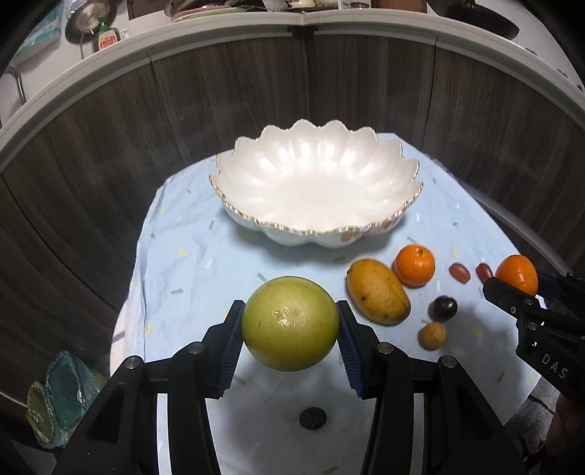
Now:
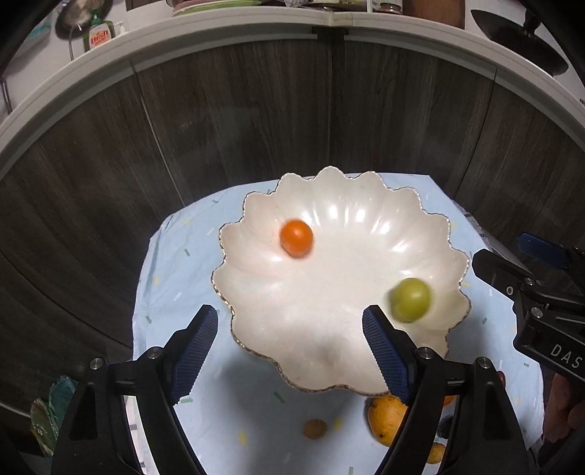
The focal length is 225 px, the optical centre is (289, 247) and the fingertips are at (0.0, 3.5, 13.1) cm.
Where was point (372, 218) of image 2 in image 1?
[339, 153]
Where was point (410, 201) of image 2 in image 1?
[368, 136]
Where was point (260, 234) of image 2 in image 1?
[247, 166]
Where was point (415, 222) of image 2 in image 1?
[374, 150]
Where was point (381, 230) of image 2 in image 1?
[348, 160]
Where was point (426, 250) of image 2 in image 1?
[385, 168]
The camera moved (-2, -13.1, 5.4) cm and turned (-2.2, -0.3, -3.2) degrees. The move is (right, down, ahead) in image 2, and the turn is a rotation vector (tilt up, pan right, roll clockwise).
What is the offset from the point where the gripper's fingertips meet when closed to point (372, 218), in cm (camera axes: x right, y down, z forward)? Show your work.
Match in image 1: (339, 153)
Lens distortion: too large to triangulate
Depth by eye ≈ 30.4 cm
Right of the camera ≈ 11.9 cm
Down from the camera ≈ -4.2 cm
Offset = (right, down, depth) − fingertips = (11.9, -4.2, 30.4) − (0.0, 3.5, 13.1) = (11.9, -7.7, 17.3) cm
Is that point where the fingertips would close? no
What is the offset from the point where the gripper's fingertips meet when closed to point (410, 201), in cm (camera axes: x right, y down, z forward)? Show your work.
Match in image 1: (368, 136)
Lens distortion: too large to triangulate
Depth by eye ≈ 27.1 cm
Right of the camera ≈ 16.5 cm
Down from the camera ≈ -6.3 cm
Offset = (right, down, depth) − fingertips = (16.5, -6.3, 27.1) − (0.0, 3.5, 13.1) = (16.5, -9.8, 14.0) cm
Is that point where the fingertips would close? no
